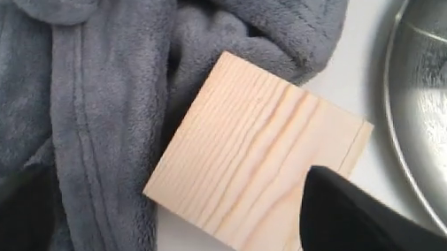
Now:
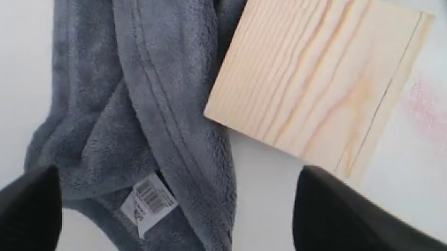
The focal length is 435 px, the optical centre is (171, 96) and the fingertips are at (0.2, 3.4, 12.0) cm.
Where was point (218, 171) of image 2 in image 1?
out of view
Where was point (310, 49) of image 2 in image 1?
[261, 137]
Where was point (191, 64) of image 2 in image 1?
[133, 136]
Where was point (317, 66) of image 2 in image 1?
[266, 156]
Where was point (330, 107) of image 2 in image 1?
[275, 199]
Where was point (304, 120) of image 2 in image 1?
[248, 211]
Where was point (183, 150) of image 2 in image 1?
[106, 232]
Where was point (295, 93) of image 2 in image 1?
[242, 180]
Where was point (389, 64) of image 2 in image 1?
[332, 163]
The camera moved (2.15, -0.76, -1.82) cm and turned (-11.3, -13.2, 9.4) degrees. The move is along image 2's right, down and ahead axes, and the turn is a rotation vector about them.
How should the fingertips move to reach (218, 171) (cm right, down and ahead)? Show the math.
Same point in image 1: out of view, so can't triangulate
Estimated depth ≈ 26.3 cm
Right of the camera = (x - centre x) * depth / focal length = (218 - 171) * 26.3 / 435 = 2.8 cm
Down from the camera = (y - centre y) * depth / focal length = (171 - 96) * 26.3 / 435 = 4.5 cm
From the fingertips = (right, down, depth) - fingertips = (2.8, 4.5, 26.3) - (0.2, 3.4, 12.0) = (2.6, 1.1, 14.3) cm
Would the fingertips close on that exact spot? no
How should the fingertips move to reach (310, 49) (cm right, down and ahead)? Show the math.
Same point in image 1: (261, 137)
Lens distortion: small
Corrected for the turn = (261, 137) rotated by (11.3, 13.2, -9.4) degrees = (372, 25)
Disparity in x = 372 - 310 = 62 px
Pixels from centre = 372 - 171 = 201 px
Depth = (focal length * move right - pixels from centre * move ahead) / disparity = (435 * 2.15 - 201 * (-1.82)) / 62 = (935.25 - (-365.82)) / 62 = 1301.07 / 62 = 21.0 cm
Right of the camera = (x - centre x) * depth / focal length = (310 - 171) * 21.0 / 435 = 6.7 cm
Down from the camera = (y - centre y) * depth / focal length = (49 - 96) * 21.0 / 435 = -2.3 cm
From the fingertips = (right, down, depth) - fingertips = (6.7, -2.3, 21.0) - (0.2, 3.4, 12.0) = (6.5, -5.7, 9.0) cm
Would the fingertips close on that exact spot? no
